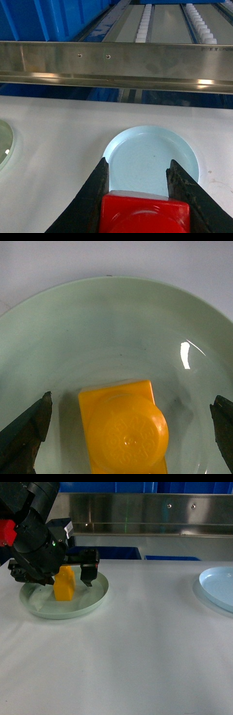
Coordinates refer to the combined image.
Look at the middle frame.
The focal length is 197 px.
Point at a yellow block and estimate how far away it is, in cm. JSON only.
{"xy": [123, 428], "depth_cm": 7.5}
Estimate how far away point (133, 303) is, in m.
0.113
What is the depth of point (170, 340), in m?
0.119
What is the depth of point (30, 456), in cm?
8.0
